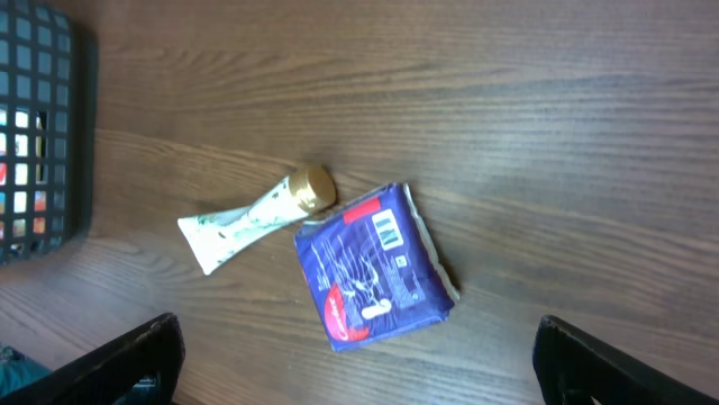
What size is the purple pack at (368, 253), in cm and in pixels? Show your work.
Real size ≈ 12.4 cm
Opposite edges: (350, 205), (399, 333)
Apparent size = √((399 - 350)² + (333 - 205)²) = 137 px
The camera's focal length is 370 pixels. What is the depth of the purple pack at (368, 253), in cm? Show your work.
Depth = focal length × real size / apparent size = 370 × 12.4 / 137 = 33.5 cm
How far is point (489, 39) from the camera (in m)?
0.339
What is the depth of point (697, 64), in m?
0.283
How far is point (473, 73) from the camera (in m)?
0.345
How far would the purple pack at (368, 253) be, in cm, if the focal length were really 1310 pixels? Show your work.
Depth = focal length × real size / apparent size = 1310 × 12.4 / 137 = 118.6 cm
